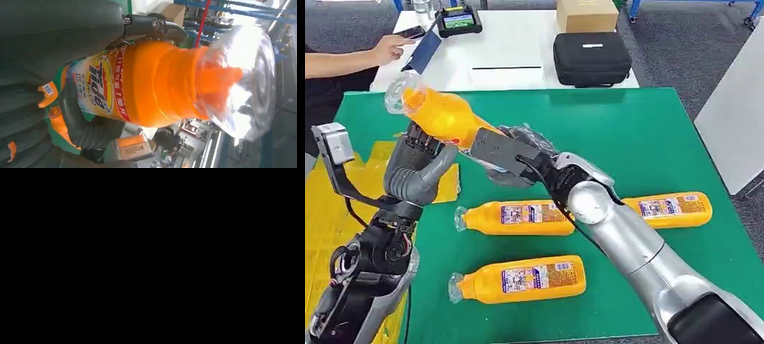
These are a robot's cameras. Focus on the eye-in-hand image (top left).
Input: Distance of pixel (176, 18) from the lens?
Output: 0.964m
